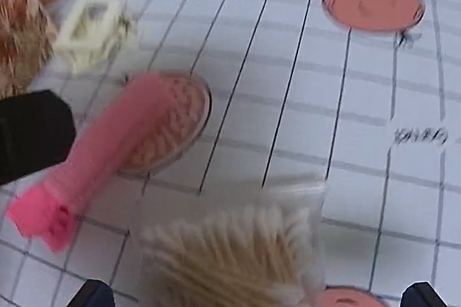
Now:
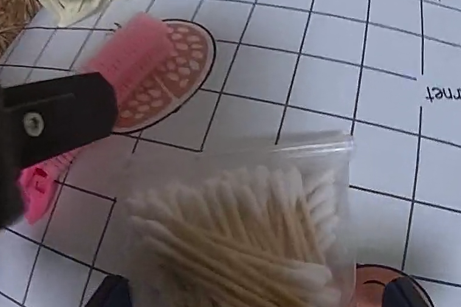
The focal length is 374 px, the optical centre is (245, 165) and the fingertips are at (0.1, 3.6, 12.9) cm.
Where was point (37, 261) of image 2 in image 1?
[60, 284]
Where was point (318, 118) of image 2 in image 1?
[298, 162]
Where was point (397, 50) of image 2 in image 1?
[371, 95]
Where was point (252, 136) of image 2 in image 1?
[242, 179]
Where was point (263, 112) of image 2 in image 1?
[252, 156]
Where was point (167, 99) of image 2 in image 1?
[170, 146]
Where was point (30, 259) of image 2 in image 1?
[54, 283]
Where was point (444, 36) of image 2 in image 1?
[416, 79]
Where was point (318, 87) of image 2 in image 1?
[299, 132]
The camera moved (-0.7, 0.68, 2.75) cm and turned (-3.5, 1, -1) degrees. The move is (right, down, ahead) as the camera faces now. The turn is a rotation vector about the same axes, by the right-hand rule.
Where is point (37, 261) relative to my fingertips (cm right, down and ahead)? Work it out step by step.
In image 1: (60, 284)
Lens distortion: too large to triangulate
Depth: about 14.2 cm
Right of the camera: about -9.1 cm
Down from the camera: about 4.2 cm
Offset = (right, down, depth) - fingertips = (-9.1, 4.2, 14.2) - (0.1, 3.6, 12.9) = (-9.2, 0.6, 1.3) cm
Would closing now pinch that exact spot? no
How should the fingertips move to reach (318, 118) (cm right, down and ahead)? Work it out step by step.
In image 1: (298, 162)
Lens distortion: small
Without the rotation = (298, 162) rotated by (3.5, -1, 1) degrees = (292, 140)
Shift in x = 292 - 318 = -26 px
Pixels from centre = 292 - 245 = 47 px
Depth = (focal length * move right - pixels from centre * move ahead) / shift = (374 * (-0.7) - 47 * 2.75) / (-26) = (-261.8 - 129.25) / (-26) = -391.05 / (-26) = 15.0 cm
Right of the camera = (x - centre x) * depth / focal length = (318 - 245) * 15.0 / 374 = 2.9 cm
Down from the camera = (y - centre y) * depth / focal length = (118 - 165) * 15.0 / 374 = -1.9 cm
Offset = (right, down, depth) - fingertips = (2.9, -1.9, 15.0) - (0.1, 3.6, 12.9) = (2.8, -5.5, 2.1) cm
Would closing now pinch that exact spot? no
